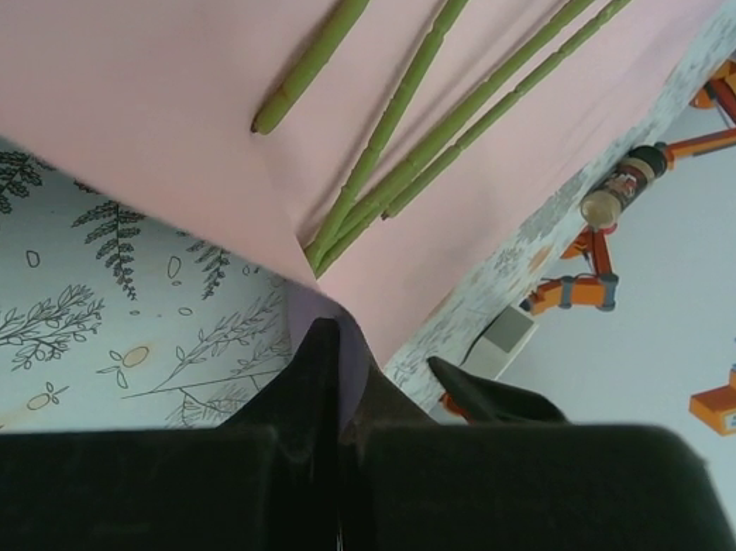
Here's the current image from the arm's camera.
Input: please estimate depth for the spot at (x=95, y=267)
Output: 0.121 m
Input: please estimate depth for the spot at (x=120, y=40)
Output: 0.091 m
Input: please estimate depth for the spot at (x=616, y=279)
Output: 0.789 m
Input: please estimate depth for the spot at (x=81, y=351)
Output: 0.135 m
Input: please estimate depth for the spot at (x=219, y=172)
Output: 0.132 m
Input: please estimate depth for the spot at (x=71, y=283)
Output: 0.118 m
